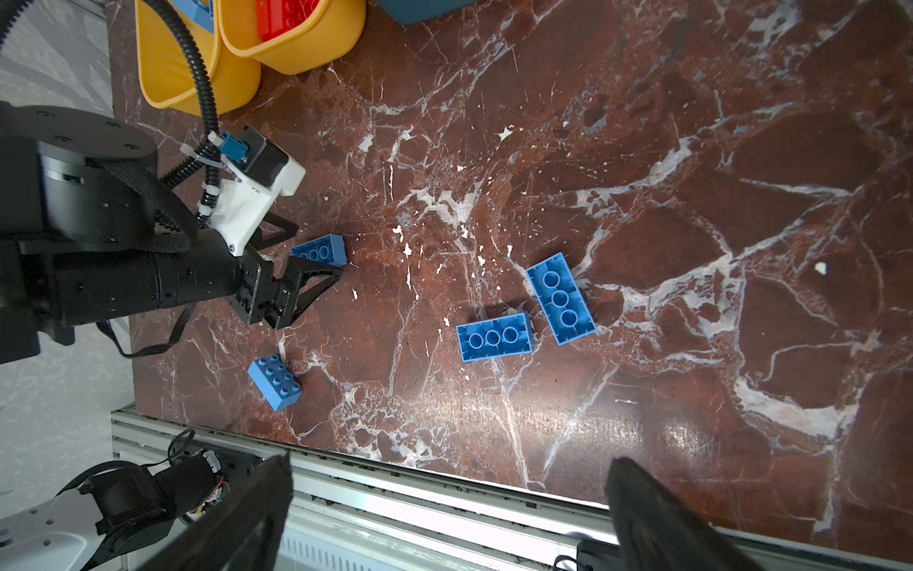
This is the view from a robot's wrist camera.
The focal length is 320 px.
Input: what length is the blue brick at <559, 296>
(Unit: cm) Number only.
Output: 6.5
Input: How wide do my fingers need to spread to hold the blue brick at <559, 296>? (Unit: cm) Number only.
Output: 3.2
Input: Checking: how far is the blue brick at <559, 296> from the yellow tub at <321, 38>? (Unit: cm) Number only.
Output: 33.1
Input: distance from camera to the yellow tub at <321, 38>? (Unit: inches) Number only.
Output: 12.7
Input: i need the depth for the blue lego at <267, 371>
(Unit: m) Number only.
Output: 0.396
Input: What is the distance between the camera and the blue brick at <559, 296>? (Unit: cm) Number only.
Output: 26.6
